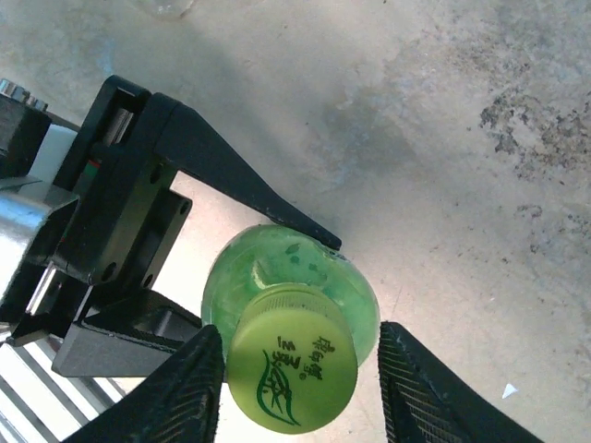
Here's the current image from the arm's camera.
(1) Which direction, right or left, gets the yellow-green cap seen at column 292, row 360 over to the small white scrap?
Solution: Right.
(2) Which way, left or right, should the small white scrap be dragged across the image to reach the green bottle?
Solution: Left.
(3) would the small white scrap travel farther from the camera or closer to it on its way to the green bottle?
Solution: Closer.
(4) So to get the yellow-green cap seen at column 292, row 360 to the small white scrap, are we moving it closer to the camera or farther from the camera?
Solution: Farther.
